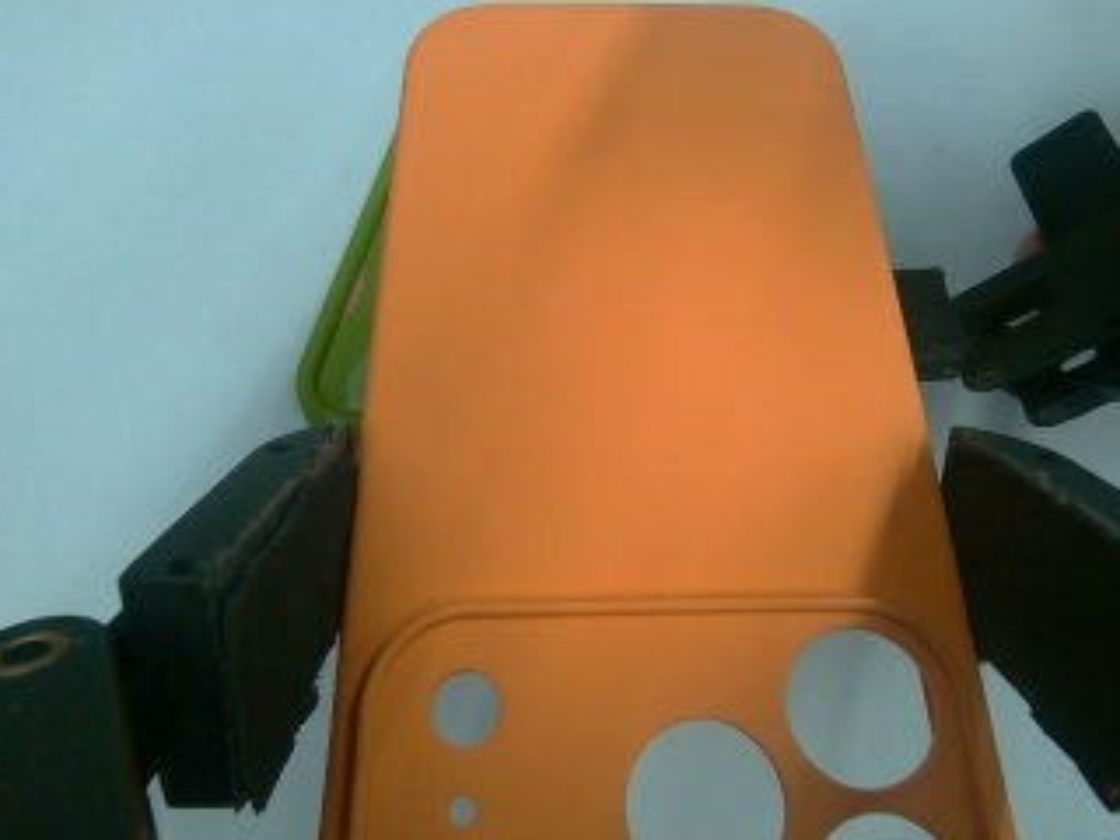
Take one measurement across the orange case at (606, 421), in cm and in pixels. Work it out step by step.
Actual size ≈ 6.5 cm
Opposite edges: (366, 423), (923, 420)
Size in the image = √((923 - 366)² + (423 - 420)²) = 557 px
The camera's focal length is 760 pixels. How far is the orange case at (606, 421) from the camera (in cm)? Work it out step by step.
Distance from the camera = focal length · actual size / size in the image = 760 · 6.5 / 557 = 8.9 cm
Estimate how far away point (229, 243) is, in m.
0.231
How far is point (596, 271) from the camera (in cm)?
9.7
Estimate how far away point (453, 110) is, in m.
0.109
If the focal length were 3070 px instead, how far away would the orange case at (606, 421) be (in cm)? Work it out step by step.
Distance from the camera = focal length · actual size / size in the image = 3070 · 6.5 / 557 = 35.8 cm
